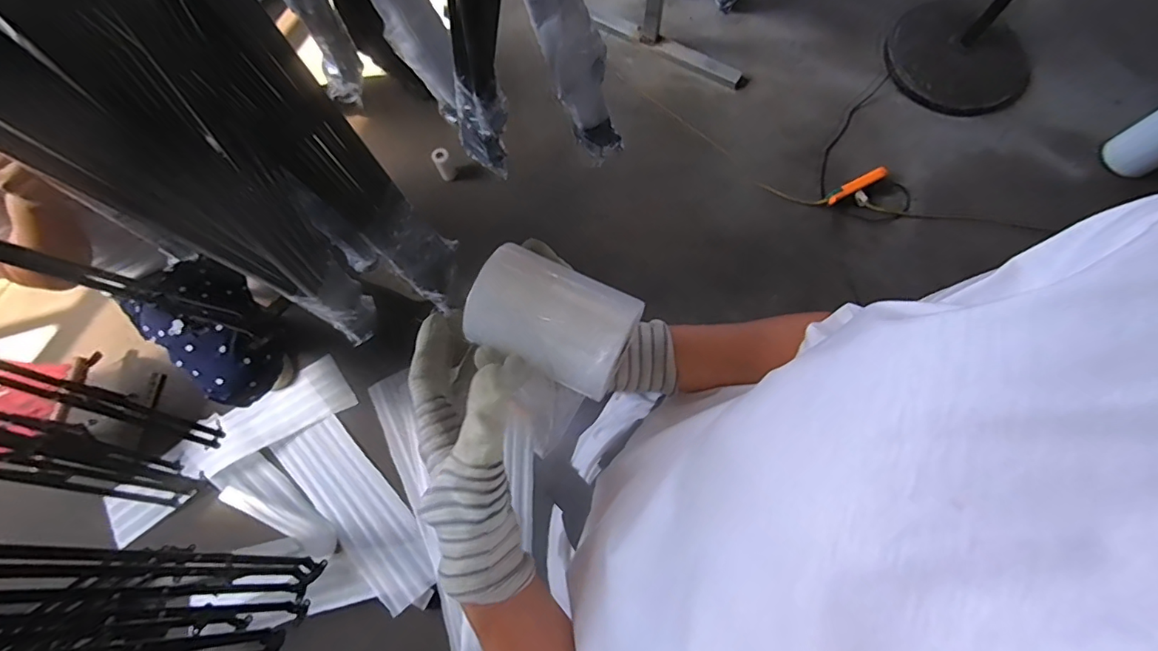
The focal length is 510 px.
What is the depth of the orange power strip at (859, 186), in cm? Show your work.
Endpoints: (826, 201), (887, 169)
Actual size ≈ 20.2 cm
Size in pixels = √((887 - 826)² + (201 - 169)²) = 69 px
Depth = focal length · actual size / size in pixels = 510 · 20.2 / 69 = 149.3 cm
